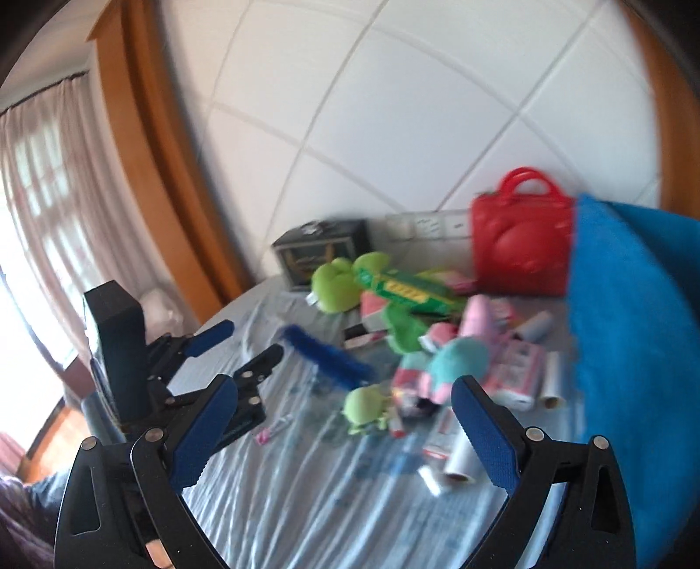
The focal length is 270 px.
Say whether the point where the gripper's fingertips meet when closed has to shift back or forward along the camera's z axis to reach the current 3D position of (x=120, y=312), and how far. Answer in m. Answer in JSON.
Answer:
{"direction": "back", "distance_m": 0.037}

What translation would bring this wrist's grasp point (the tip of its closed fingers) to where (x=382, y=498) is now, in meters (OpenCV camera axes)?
(0.053, 0.249, 0.176)

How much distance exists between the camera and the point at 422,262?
30.09 inches

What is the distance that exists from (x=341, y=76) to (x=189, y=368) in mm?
918

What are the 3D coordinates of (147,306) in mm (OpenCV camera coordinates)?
(-1157, 50, 1279)

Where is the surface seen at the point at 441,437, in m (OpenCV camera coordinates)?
(0.143, 0.206, 0.343)

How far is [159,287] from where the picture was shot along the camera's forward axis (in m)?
1.490

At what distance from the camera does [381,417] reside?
405 millimetres

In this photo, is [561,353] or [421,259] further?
[421,259]

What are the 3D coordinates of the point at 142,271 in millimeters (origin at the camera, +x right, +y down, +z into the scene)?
(-1304, -171, 1377)

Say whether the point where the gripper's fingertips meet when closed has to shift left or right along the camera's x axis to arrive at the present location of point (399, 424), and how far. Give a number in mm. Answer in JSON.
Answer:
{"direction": "right", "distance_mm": 84}

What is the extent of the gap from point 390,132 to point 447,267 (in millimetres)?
407

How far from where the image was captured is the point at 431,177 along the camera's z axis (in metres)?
0.618

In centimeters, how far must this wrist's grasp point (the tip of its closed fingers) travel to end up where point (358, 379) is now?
39.4

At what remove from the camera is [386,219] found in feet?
2.400

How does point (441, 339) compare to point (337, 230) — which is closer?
point (441, 339)

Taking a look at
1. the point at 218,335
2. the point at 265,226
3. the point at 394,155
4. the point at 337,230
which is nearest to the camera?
the point at 218,335

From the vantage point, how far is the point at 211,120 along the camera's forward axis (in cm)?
71.6

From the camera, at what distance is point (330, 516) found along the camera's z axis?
29.5 centimetres

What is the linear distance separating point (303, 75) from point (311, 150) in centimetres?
23.8

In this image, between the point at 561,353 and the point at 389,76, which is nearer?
the point at 561,353

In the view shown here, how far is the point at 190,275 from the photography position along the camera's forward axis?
1.032 meters

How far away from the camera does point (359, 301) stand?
2.200 feet

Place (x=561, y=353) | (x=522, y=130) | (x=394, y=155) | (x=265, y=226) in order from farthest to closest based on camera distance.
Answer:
(x=265, y=226) → (x=394, y=155) → (x=522, y=130) → (x=561, y=353)

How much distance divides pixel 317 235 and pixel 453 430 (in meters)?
0.591

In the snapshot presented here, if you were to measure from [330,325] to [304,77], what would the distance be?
0.692 meters

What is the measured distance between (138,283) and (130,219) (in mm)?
412
